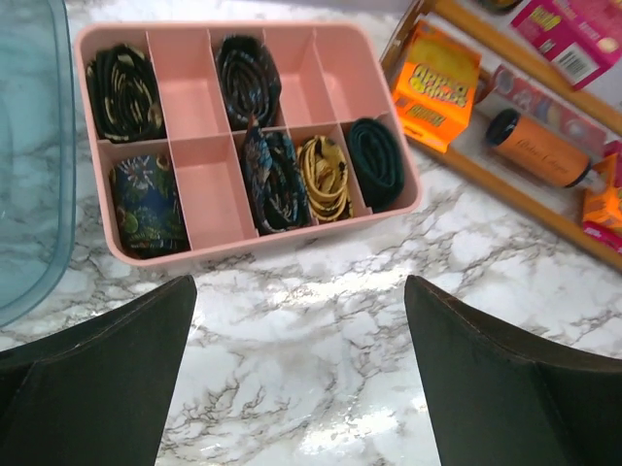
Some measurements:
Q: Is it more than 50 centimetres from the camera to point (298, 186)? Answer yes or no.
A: no
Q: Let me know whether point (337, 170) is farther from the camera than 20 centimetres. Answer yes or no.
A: yes
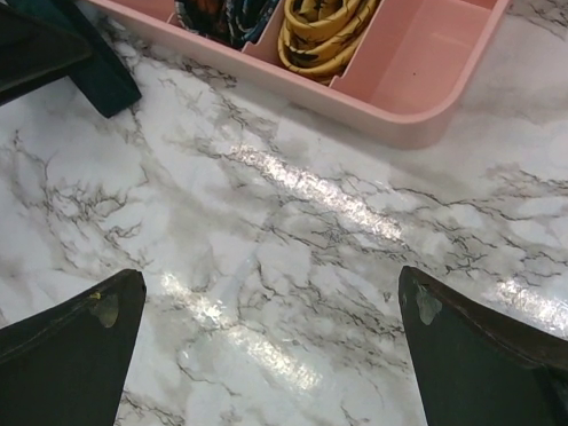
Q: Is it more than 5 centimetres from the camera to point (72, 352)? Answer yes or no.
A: yes
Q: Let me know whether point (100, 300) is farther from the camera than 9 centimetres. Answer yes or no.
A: yes
